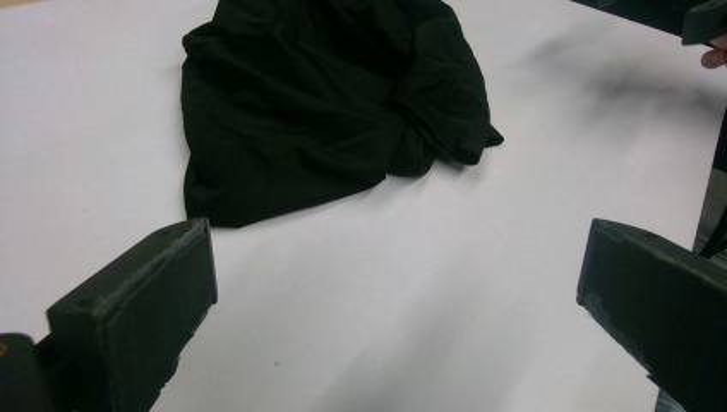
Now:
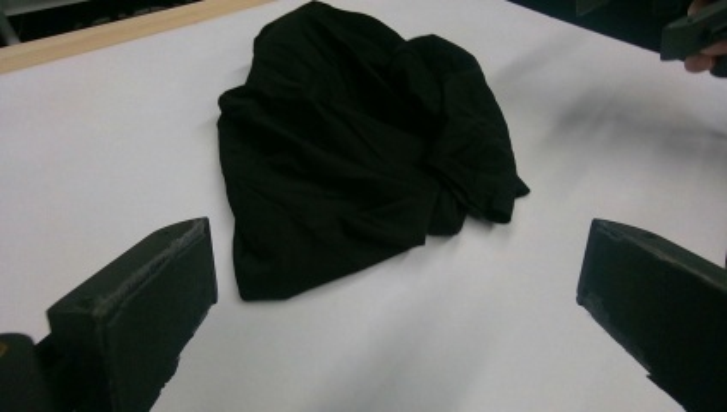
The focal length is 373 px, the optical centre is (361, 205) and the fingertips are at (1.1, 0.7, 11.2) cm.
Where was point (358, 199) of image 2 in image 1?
[320, 134]
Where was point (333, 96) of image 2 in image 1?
[300, 36]
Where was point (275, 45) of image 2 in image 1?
out of view
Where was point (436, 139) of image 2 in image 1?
[403, 77]
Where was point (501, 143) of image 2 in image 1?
[475, 91]
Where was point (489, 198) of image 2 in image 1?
[458, 139]
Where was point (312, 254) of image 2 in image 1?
[268, 184]
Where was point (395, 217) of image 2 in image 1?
[356, 150]
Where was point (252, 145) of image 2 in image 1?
[216, 84]
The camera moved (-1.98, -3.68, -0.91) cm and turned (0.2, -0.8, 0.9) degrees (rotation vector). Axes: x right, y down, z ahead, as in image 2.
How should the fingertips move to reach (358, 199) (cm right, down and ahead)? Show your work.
In image 1: (320, 134)
Lens distortion: small
With the camera's turn undone = (320, 134) rotated by (-0.2, 0.8, -0.9) degrees = (324, 136)
Shift in y = 136 − 199 = -63 px
Pixels from centre = 136 − 205 = -69 px
Depth = (focal length × move down − pixels from centre × move ahead) / shift = (373 × (-3.68) − (-69) × (-0.91)) / (-63) = (-1372.64 − 62.79) / (-63) = -1435.43 / (-63) = 22.8 cm
Right of the camera = (x − centre x) × depth / focal length = (358 − 361) × 22.8 / 373 = -0.2 cm
Down from the camera = (y − centre y) × depth / focal length = (199 − 205) × 22.8 / 373 = -0.4 cm
From the fingertips = (right, down, depth) − fingertips = (-0.2, -0.4, 22.8) − (1.1, 0.7, 11.2) = (-1.3, -1.1, 11.6) cm
Would closing now pinch that exact spot? no
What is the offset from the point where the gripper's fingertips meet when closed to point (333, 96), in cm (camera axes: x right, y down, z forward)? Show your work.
In image 1: (300, 36)
Lens distortion: small
With the camera's turn undone = (300, 36) rotated by (-0.2, 0.8, -0.9) degrees = (303, 39)
Shift in y = 39 − 96 = -57 px
Pixels from centre = 39 − 205 = -166 px
Depth = (focal length × move down − pixels from centre × move ahead) / shift = (373 × (-3.68) − (-166) × (-0.91)) / (-57) = (-1372.64 − 151.06) / (-57) = -1523.7 / (-57) = 26.7 cm
Right of the camera = (x − centre x) × depth / focal length = (333 − 361) × 26.7 / 373 = -2.0 cm
Down from the camera = (y − centre y) × depth / focal length = (96 − 205) × 26.7 / 373 = -7.8 cm
From the fingertips = (right, down, depth) − fingertips = (-2.0, -7.8, 26.7) − (1.1, 0.7, 11.2) = (-3.1, -8.5, 15.5) cm
Would closing now pinch that exact spot? no
